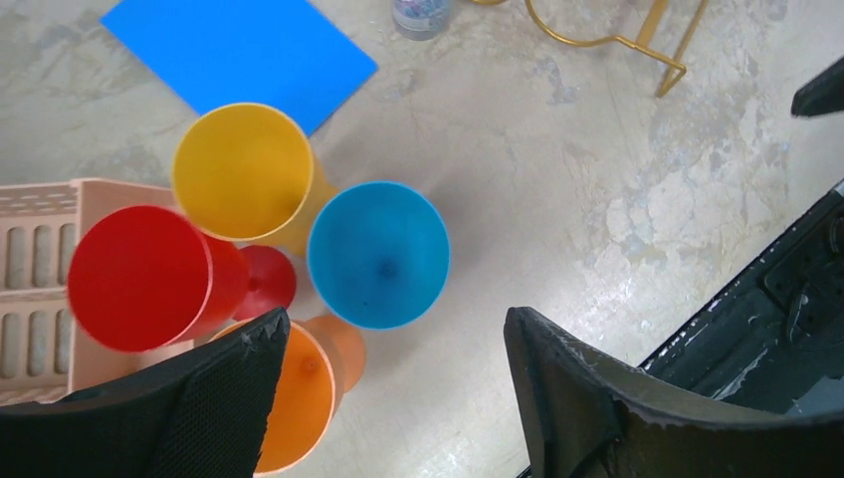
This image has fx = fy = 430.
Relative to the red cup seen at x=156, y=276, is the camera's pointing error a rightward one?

Yes

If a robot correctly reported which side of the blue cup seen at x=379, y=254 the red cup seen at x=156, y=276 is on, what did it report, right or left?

Left

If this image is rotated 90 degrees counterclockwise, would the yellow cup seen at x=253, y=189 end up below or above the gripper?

Below

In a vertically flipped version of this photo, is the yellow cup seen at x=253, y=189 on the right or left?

Left

